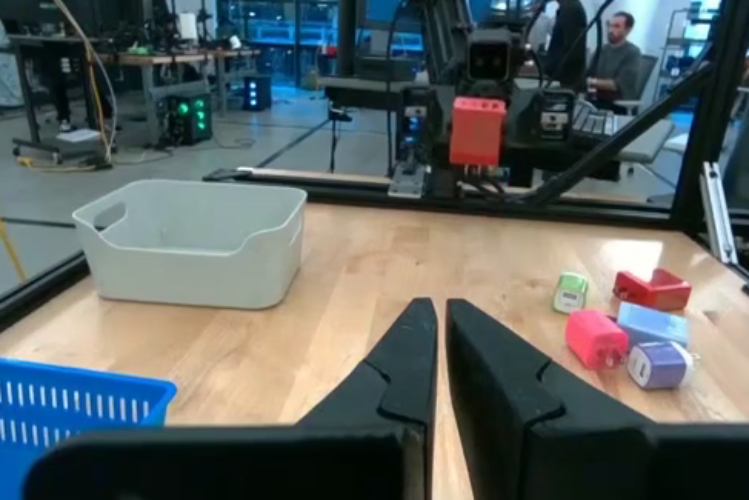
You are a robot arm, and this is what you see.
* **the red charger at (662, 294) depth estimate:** 52 centimetres
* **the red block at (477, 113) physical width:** 5 centimetres
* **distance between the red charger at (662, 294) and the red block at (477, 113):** 27 centimetres
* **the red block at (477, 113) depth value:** 48 centimetres
